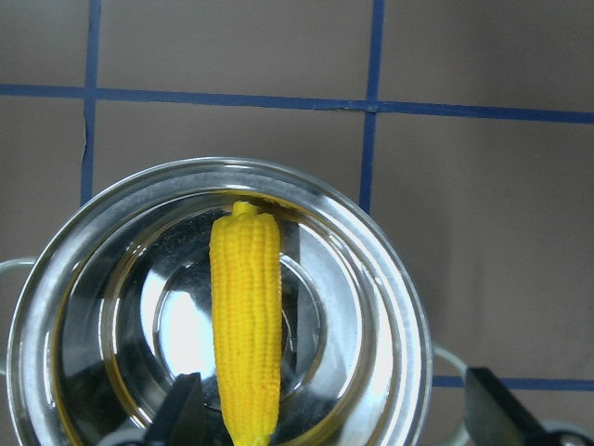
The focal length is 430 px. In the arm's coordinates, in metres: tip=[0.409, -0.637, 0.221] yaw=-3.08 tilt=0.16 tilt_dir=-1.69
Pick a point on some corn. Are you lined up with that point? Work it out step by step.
Corn: pixel (246, 236)
Where the gripper would land: (309, 309)
Error right in the image: about -0.043 m
Error up in the image: about 0.058 m
Image right, in the arm's axes = (cos(yaw), sin(yaw)) = (cos(-3.08), sin(-3.08)) = (-0.998, -0.062)
Image up, in the arm's axes = (-sin(yaw), cos(yaw)) = (0.062, -0.998)
Move = error right * image right + error up * image up = -0.043 * (-0.998, -0.062) + 0.058 * (0.062, -0.998) = (0.047, -0.055) m
New position = tip + move = (0.409, -0.637) + (0.047, -0.055) = (0.456, -0.692) m
Length of the move = sqrt(0.047^2 + (-0.055)^2) = 0.072 m
Lined up (within 0.02 m)? 0.072 >= 0.02, so no
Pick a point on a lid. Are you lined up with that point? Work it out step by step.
Lid: pixel (112, 321)
Where the gripper would land: (309, 309)
Error right in the image: about -0.143 m
Error up in the image: about 0.000 m
Image right, in the arm's axes = (cos(yaw), sin(yaw)) = (cos(-3.08), sin(-3.08)) = (-0.998, -0.062)
Image up, in the arm's axes = (-sin(yaw), cos(yaw)) = (0.062, -0.998)
Move = error right * image right + error up * image up = -0.143 * (-0.998, -0.062) + 0.000 * (0.062, -0.998) = (0.143, 0.009) m
New position = tip + move = (0.409, -0.637) + (0.143, 0.009) = (0.552, -0.628) m
Length of the move = sqrt(0.143^2 + 0.009^2) = 0.143 m
Lined up (within 0.02 m)? 0.143 >= 0.02, so no
